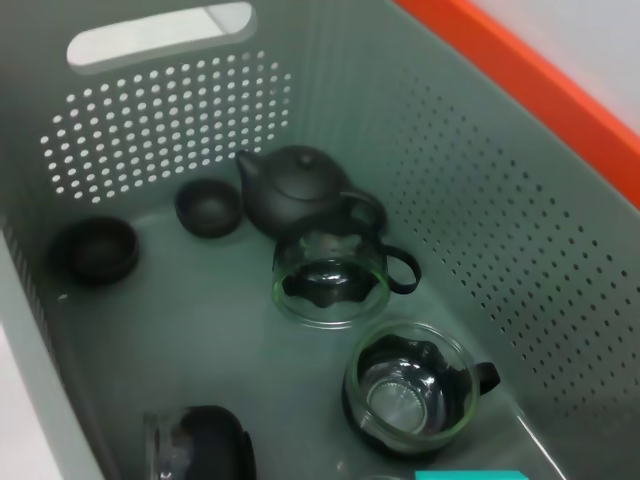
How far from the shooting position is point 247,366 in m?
0.389

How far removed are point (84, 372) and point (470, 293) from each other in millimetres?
251

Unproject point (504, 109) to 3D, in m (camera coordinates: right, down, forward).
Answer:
(0.095, -0.071, 0.325)

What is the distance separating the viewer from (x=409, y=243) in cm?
44.7

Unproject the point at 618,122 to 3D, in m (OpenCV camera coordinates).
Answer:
(0.136, -0.056, 0.285)

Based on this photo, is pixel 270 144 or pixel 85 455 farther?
pixel 270 144

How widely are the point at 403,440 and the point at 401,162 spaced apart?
183 millimetres

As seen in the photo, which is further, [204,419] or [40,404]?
[204,419]

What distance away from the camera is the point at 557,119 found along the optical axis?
30.2cm

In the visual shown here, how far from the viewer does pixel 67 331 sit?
1.267ft

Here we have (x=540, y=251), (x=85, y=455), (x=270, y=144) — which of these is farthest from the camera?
(x=270, y=144)

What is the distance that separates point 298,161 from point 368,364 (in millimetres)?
151

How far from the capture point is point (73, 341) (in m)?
0.383

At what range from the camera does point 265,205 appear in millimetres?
428

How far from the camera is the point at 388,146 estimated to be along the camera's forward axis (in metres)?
0.422

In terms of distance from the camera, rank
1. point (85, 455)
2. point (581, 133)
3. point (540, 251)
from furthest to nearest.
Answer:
point (540, 251) > point (581, 133) > point (85, 455)

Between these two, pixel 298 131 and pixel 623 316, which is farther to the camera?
pixel 298 131

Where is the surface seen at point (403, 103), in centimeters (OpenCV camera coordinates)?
(5.0, -9.0, 39.1)

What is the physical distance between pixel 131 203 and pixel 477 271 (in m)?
0.244

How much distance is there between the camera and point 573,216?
1.033ft

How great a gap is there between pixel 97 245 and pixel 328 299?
160 mm

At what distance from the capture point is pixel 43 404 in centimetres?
20.2

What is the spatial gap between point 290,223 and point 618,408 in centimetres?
23.1
